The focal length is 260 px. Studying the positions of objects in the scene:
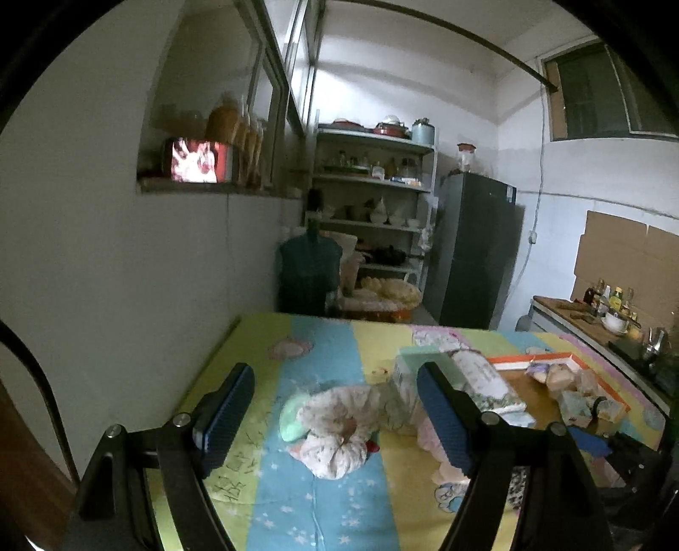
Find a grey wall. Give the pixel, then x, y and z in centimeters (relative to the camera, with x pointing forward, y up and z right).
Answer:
(127,276), at (18.4, 1.8, -19.5)

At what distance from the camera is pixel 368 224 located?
79.27 inches

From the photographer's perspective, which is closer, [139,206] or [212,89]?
[139,206]

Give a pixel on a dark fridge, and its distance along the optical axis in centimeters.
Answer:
(475, 250), 191.6 centimeters

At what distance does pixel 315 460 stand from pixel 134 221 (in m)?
0.283

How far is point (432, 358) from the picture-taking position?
321 mm

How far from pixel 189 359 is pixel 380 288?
4.138ft

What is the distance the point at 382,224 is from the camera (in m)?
2.022

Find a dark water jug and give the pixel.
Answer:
[310, 271]

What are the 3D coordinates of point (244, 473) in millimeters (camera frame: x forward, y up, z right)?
(203, -177, -92)

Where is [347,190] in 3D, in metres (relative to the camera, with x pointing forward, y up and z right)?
(2.132, 0.911, 0.088)

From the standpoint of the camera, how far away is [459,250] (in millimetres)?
1909

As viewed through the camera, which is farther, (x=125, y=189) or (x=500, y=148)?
(x=500, y=148)

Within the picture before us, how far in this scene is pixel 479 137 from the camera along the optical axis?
207.2 cm

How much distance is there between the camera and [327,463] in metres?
0.202

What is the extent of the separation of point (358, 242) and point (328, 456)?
2118 mm

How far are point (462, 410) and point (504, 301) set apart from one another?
8.542 feet

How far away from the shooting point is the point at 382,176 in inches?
82.76

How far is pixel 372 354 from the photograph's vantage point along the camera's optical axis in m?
0.445

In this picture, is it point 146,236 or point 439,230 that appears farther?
point 439,230

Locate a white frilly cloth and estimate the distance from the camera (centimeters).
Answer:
(335, 428), 22.6 centimeters
